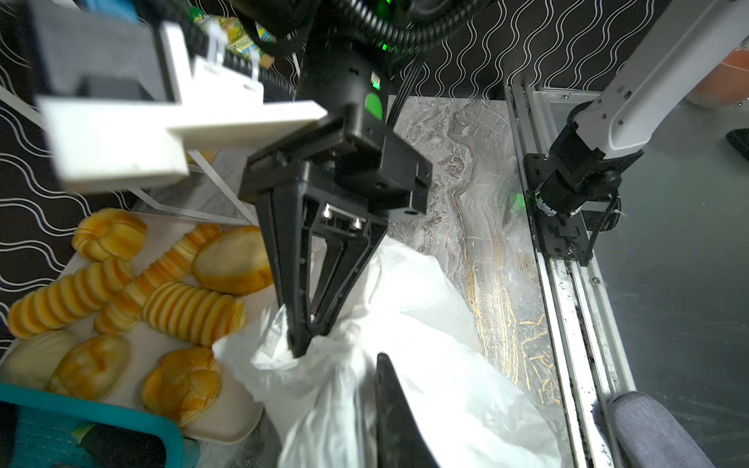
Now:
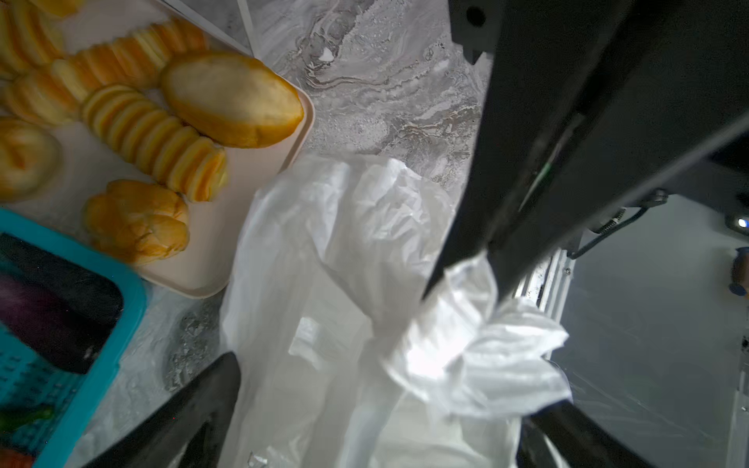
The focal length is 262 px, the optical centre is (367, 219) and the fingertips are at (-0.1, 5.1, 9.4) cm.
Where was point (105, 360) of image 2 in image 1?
out of view
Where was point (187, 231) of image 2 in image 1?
[219, 377]
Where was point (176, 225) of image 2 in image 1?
[210, 374]
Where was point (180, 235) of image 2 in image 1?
[213, 383]
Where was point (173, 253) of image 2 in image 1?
[210, 402]
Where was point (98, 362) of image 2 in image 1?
out of view
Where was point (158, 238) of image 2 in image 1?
[196, 392]
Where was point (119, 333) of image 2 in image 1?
out of view
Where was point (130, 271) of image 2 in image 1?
[175, 427]
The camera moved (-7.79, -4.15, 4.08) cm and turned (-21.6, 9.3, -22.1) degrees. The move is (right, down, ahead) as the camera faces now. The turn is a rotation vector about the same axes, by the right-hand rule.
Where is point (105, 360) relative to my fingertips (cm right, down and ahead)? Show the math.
Match in image 1: out of view, so can't triangulate
Estimated depth ~ 19.2 cm
Right of the camera ~ -19.2 cm
Down from the camera ~ 9.7 cm
Offset = (right, down, depth) - fingertips = (-19.2, 9.7, 19.2) - (-0.1, 5.1, 9.4) = (-19.1, 4.6, 9.8) cm
Is that point where the fingertips would close? no
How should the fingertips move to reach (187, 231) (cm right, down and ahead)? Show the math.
Match in image 1: (219, 377)
Lens distortion: small
Without the rotation = (219, 377) rotated by (21.6, -9.3, 22.1) degrees = (145, 203)
Parallax in x = 145 - 187 = -42 px
Pixels from centre = 145 - 367 = -222 px
Depth = (focal length * move right - pixels from centre * move ahead) / parallax = (262 * (-7.79) - (-222) * 4.08) / (-42) = (-2040.98 - (-905.76)) / (-42) = -1135.22 / (-42) = 27.0 cm
Right of the camera = (x - centre x) * depth / focal length = (187 - 367) * 27.0 / 262 = -18.5 cm
Down from the camera = (y - centre y) * depth / focal length = (231 - 219) * 27.0 / 262 = 1.2 cm
Offset = (right, down, depth) - fingertips = (-18.5, 1.2, 27.0) - (-0.1, 5.1, 9.4) = (-18.4, -3.9, 17.6) cm
Is that point where the fingertips would close? no
